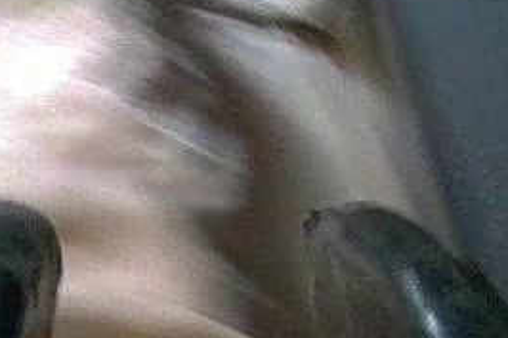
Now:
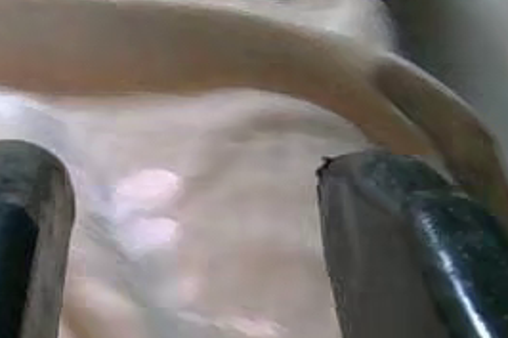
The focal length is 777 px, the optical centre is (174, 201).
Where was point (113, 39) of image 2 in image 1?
out of view
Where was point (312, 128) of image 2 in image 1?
out of view
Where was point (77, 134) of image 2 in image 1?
out of view
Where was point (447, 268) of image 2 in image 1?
on the gripper
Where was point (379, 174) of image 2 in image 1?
on the gripper
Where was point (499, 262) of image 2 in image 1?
on the gripper
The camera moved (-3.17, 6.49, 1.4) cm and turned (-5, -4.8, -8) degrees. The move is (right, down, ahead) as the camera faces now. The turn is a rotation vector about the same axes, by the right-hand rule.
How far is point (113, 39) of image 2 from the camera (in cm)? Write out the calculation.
In image 1: out of view, so can't triangulate
Estimated depth ≈ 23.9 cm
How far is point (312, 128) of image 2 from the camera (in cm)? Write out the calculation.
In image 1: out of view, so can't triangulate
Estimated depth ≈ 22.0 cm
